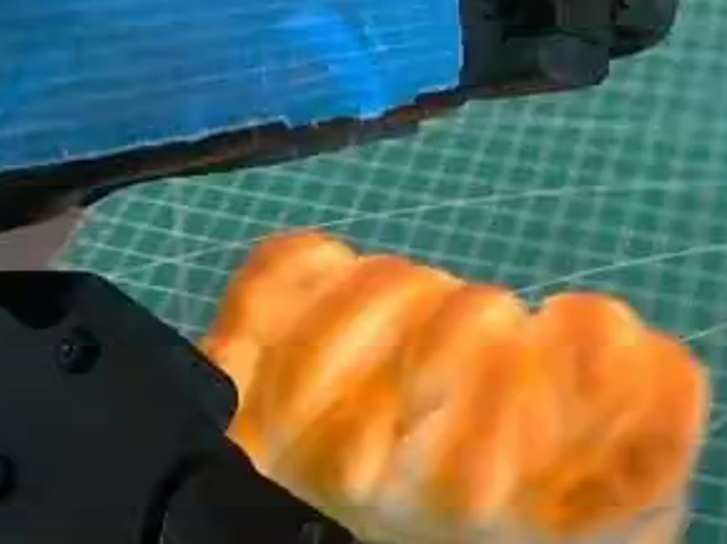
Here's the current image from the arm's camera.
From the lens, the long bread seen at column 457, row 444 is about 7.4 inches away.
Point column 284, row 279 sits 8.7 inches from the camera.
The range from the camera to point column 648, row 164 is 10.8 inches.
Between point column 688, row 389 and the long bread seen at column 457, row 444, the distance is 1.8 inches.
